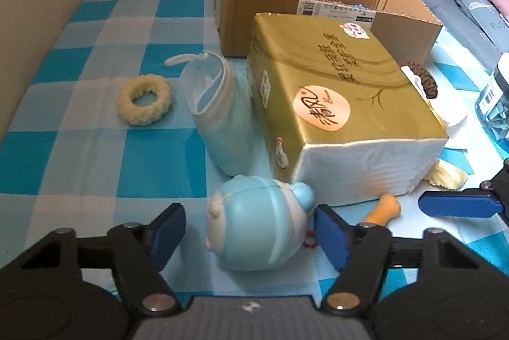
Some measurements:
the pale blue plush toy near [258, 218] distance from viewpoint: 12.8 cm.
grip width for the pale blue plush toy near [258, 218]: 4.6 cm.
